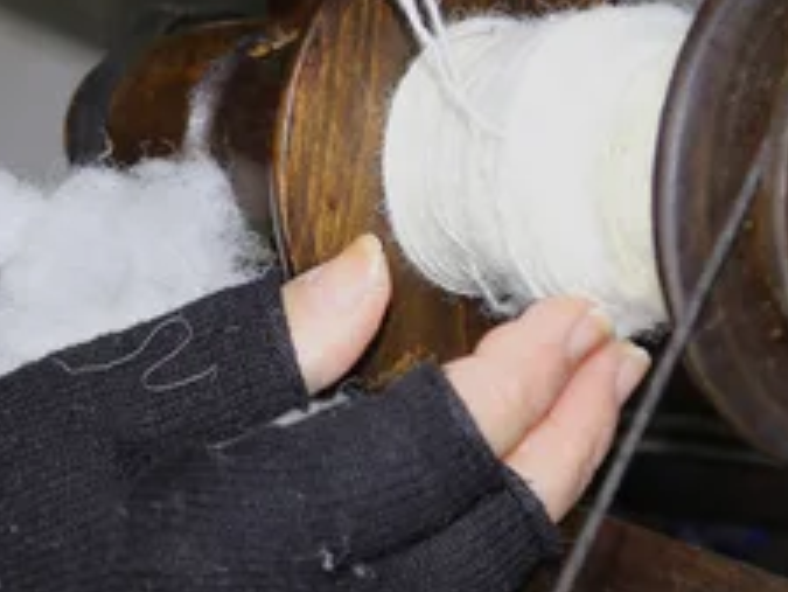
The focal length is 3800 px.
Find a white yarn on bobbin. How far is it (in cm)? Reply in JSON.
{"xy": [537, 159], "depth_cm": 73.6}
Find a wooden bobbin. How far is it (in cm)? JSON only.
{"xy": [730, 92], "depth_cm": 68.0}
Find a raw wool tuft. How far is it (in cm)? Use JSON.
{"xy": [89, 260], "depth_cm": 80.2}
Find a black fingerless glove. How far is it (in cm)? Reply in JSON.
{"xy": [134, 576], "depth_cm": 72.9}
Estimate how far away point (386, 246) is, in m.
0.784
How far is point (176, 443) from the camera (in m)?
0.747
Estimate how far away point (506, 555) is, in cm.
74.1
